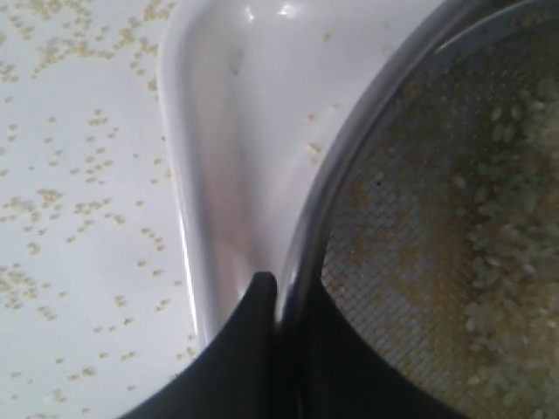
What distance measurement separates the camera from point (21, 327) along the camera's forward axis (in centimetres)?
14.0

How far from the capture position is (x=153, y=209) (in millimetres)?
136

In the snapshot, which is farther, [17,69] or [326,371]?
[17,69]

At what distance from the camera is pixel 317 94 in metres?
0.131

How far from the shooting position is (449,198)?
0.131 meters

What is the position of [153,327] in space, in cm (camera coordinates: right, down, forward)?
(-4.1, 4.5, 14.1)

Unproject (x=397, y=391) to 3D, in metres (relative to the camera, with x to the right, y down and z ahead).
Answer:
(0.018, 0.030, 0.065)

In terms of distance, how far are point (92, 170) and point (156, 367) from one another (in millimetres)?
68

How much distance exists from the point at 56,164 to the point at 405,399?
4.64 inches

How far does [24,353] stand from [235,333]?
0.317ft

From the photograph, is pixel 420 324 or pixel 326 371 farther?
pixel 420 324

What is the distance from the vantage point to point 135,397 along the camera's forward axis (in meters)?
0.145

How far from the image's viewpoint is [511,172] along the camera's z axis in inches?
5.14

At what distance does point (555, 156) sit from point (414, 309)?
62mm

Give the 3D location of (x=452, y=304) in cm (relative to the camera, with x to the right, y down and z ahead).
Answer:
(5.3, 3.5, 13.2)

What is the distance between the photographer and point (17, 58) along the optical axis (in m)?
0.128

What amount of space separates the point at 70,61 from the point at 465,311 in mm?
141

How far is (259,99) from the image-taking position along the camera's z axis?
13.1cm

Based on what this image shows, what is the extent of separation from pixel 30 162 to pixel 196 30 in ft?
0.213

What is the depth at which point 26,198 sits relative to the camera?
0.441 ft
